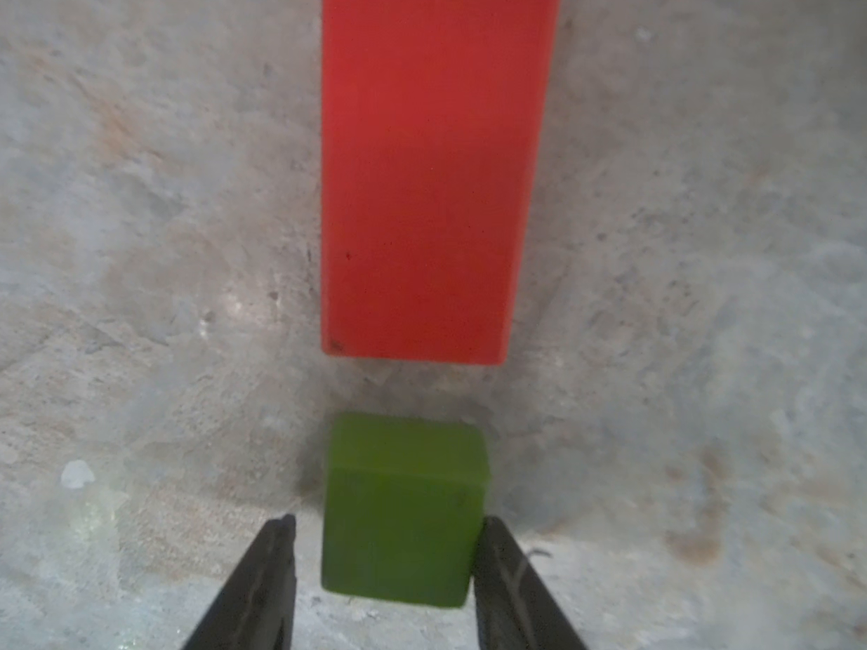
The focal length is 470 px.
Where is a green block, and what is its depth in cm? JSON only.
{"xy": [408, 469], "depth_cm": 8.5}
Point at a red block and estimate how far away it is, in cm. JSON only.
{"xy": [413, 168], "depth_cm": 6.4}
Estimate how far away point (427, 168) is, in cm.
6.4
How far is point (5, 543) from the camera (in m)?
0.119
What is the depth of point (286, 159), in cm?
8.2
